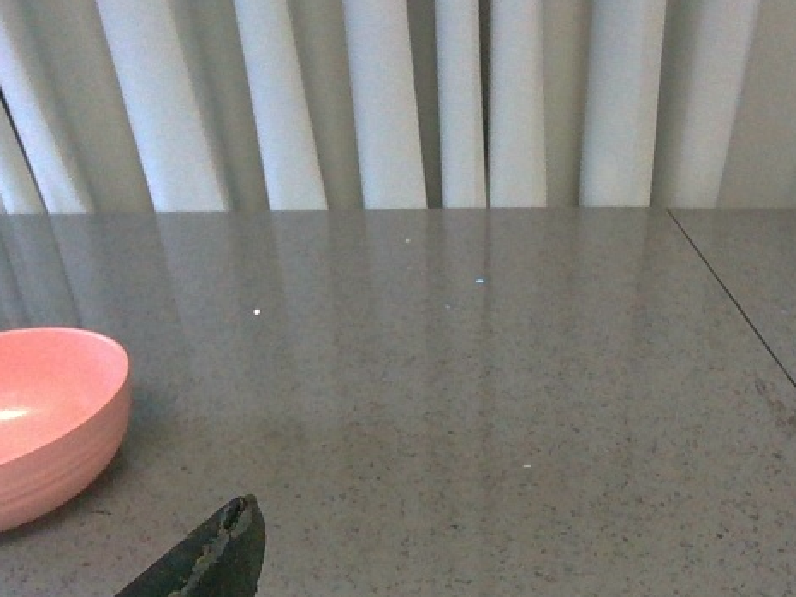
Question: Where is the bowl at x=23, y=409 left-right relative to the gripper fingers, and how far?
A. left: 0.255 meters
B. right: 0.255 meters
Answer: A. left: 0.255 meters

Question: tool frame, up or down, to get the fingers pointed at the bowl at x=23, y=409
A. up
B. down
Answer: B. down

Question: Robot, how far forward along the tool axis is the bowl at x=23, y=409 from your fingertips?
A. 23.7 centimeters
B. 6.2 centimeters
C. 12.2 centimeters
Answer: A. 23.7 centimeters

